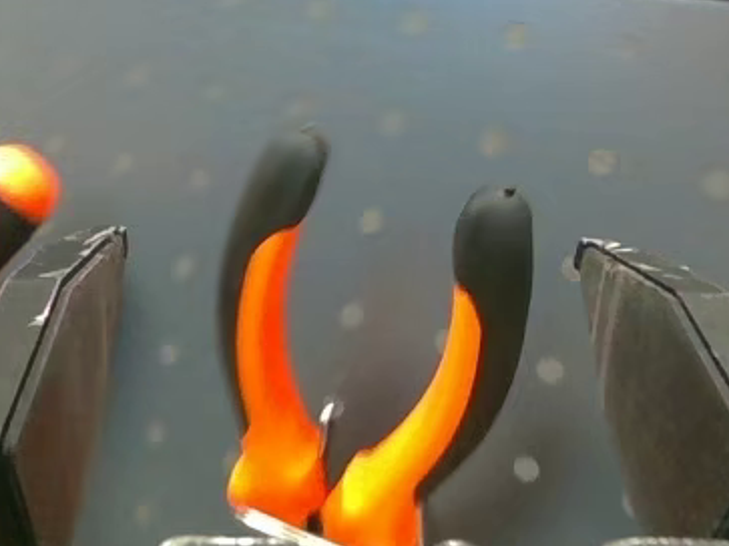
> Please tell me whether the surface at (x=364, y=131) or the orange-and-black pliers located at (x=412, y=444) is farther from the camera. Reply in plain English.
The surface at (x=364, y=131), by depth.
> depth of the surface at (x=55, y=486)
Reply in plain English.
That's 9.7 cm.
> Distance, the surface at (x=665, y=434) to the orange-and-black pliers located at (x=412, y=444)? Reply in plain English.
Roughly 7.2 cm in a straight line.
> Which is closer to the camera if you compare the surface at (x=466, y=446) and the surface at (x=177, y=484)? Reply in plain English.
The surface at (x=466, y=446) is in front.
